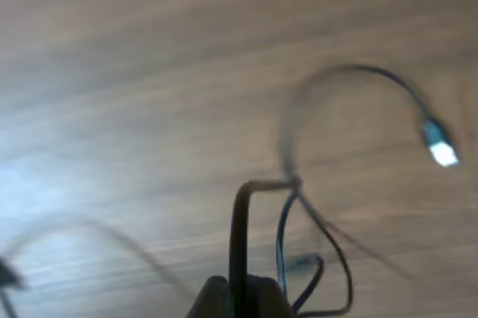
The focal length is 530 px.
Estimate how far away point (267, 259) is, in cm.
39.2
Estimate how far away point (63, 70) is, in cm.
46.9
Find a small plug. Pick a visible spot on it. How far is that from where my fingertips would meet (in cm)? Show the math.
Where the fingertips would meet: pixel (242, 302), depth ≈ 9.5 cm
Small plug: pixel (436, 138), depth ≈ 37.9 cm
Ahead = object depth - fingertip depth = 37.9 - 9.5 = 28.4 cm
Right of the fingertips ≈ 14.1 cm
Down from the fingertips ≈ -1.5 cm
Distance = √(ahead² + right² + down²) = √(28.4² + 14.1² + (-1.5)²) = 31.7 cm
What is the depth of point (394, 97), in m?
0.39
